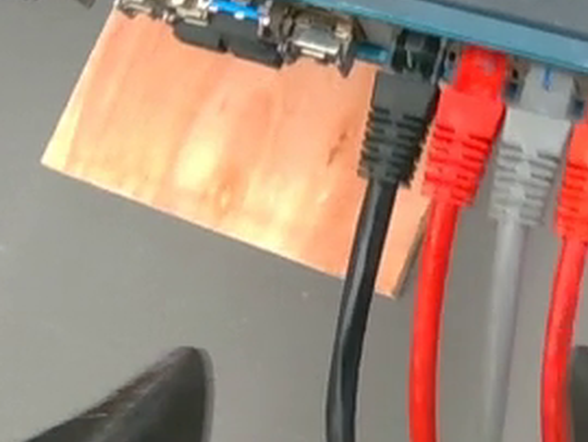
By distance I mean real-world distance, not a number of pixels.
Query: Report the point-to-point distance between point (443, 94) and point (179, 316).
Result: about 13.1 inches
Query: Roughly how far is point (207, 360) from point (18, 310) in the actual scene?
Result: about 4.7 inches
Query: Which of these two is further from the camera: point (1, 1), point (443, 94)?
Result: point (1, 1)
Query: Distance of point (179, 316) from the lens?
Result: about 19.1 inches
Query: How far into the scene is point (445, 136), counting from the camera?
Result: about 6.9 inches
Query: Point (1, 1) and point (445, 136): distance?
Result: about 18.1 inches
